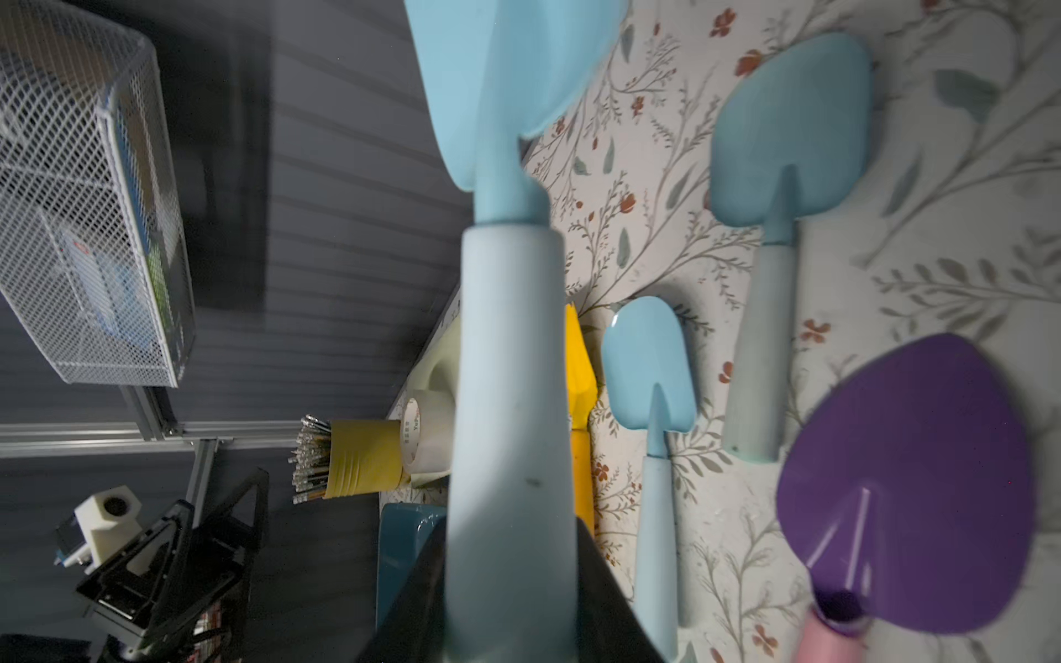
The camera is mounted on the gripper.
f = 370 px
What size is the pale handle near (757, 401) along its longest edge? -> About 104 millimeters.
